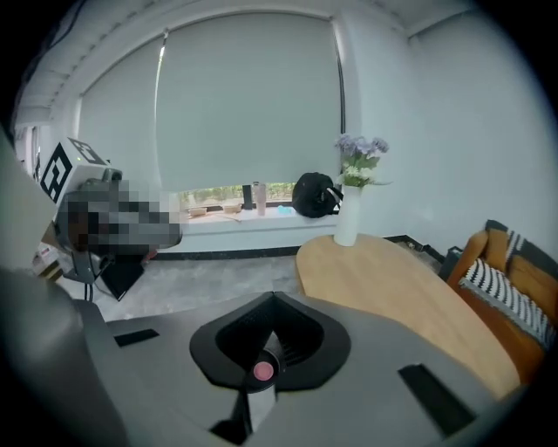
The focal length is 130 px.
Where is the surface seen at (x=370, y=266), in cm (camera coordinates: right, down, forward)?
(31.7, 13.6, 38.0)

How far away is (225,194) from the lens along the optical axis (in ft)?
4.050

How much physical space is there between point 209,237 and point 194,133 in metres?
0.905

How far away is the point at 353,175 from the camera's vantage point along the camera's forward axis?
0.382 meters

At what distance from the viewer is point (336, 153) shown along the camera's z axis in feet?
3.555

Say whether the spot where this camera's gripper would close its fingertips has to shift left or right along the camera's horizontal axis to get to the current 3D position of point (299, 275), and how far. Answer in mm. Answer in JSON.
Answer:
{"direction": "right", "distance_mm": 76}

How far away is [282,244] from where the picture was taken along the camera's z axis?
1.133m

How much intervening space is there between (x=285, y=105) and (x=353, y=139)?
90.0 cm

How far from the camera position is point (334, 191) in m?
1.017

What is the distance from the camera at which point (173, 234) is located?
124 millimetres

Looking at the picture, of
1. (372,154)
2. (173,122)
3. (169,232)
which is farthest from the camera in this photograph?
(173,122)

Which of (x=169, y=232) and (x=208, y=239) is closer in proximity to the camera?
(x=169, y=232)

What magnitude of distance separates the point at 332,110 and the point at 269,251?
1.415 metres

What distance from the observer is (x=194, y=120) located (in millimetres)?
815

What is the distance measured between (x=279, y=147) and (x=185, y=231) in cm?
106.6

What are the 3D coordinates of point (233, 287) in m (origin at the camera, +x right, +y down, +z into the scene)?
(-0.306, 0.434, 0.858)

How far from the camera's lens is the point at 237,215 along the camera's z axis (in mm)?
1097

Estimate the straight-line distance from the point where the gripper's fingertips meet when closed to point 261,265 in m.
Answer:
1.014

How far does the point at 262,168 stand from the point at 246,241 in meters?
0.633

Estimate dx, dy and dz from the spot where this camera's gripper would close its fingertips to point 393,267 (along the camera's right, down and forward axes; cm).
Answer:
(41.5, 9.1, 25.1)

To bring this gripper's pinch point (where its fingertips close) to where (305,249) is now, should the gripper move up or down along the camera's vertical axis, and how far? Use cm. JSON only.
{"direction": "down", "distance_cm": 3.6}

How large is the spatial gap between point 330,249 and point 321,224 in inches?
24.64

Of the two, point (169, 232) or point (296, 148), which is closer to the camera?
point (169, 232)

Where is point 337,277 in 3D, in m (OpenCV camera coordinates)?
(0.183, 0.151, 0.356)

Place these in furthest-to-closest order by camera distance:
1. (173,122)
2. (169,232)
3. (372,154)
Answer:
(173,122), (372,154), (169,232)

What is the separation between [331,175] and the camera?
116.6cm

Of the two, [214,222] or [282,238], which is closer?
[214,222]
